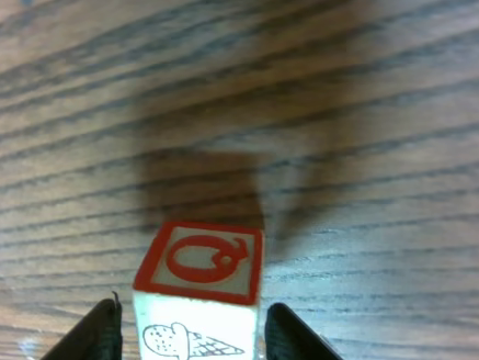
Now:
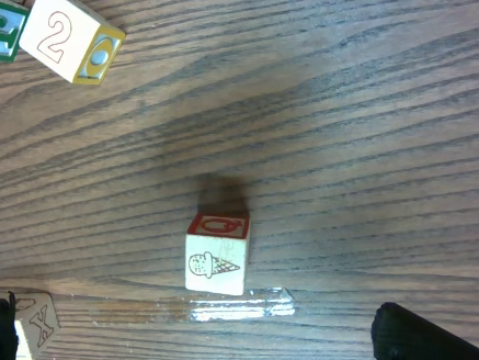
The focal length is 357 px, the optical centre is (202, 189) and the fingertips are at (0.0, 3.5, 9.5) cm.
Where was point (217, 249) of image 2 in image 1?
[197, 319]
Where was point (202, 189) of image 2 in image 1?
[171, 177]
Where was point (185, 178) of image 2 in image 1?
[138, 156]
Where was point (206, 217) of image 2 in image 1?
[180, 233]
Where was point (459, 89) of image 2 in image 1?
out of view
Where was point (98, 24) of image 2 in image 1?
out of view
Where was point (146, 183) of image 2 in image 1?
[66, 166]
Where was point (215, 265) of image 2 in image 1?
[195, 343]
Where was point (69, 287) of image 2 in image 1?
out of view
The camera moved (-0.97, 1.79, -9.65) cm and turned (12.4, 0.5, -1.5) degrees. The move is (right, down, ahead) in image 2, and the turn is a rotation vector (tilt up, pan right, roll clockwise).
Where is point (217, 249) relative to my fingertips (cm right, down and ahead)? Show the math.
In image 1: (197, 319)
Lens distortion: small
With the camera's turn undone = (197, 319) rotated by (-12.4, -0.5, 1.5) degrees = (188, 415)
Parallax in y = 415 - 249 = 166 px
Pixels from centre = 415 - 189 = 226 px
Depth = (focal length * move down - pixels from centre * move ahead) / parallax = (357 * 1.79 - 226 * (-9.65)) / 166 = (639.03 - (-2180.9)) / 166 = 2819.93 / 166 = 17.0 cm
Right of the camera = (x - centre x) * depth / focal length = (217 - 202) * 17.0 / 357 = 0.7 cm
Down from the camera = (y - centre y) * depth / focal length = (249 - 189) * 17.0 / 357 = 2.9 cm
Offset = (right, down, depth) - fingertips = (0.7, 2.9, 17.0) - (0.0, 3.5, 9.5) = (0.7, -0.6, 7.5) cm
If I closed now, would that point be between the fingertips? no
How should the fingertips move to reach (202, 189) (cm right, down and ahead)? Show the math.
In image 1: (171, 177)
Lens distortion: small
With the camera's turn undone = (171, 177) rotated by (-12.4, -0.5, 1.5) degrees = (167, 254)
Parallax in y = 254 - 189 = 65 px
Pixels from centre = 254 - 189 = 65 px
Depth = (focal length * move down - pixels from centre * move ahead) / parallax = (357 * 1.79 - 65 * (-9.65)) / 65 = (639.03 - (-627.25)) / 65 = 1266.28 / 65 = 19.5 cm
Right of the camera = (x - centre x) * depth / focal length = (202 - 202) * 19.5 / 357 = 0.0 cm
Down from the camera = (y - centre y) * depth / focal length = (189 - 189) * 19.5 / 357 = 0.0 cm
Offset = (right, down, depth) - fingertips = (0.0, 0.0, 19.5) - (0.0, 3.5, 9.5) = (0.0, -3.5, 10.0) cm
If I closed now, would that point be between the fingertips? no
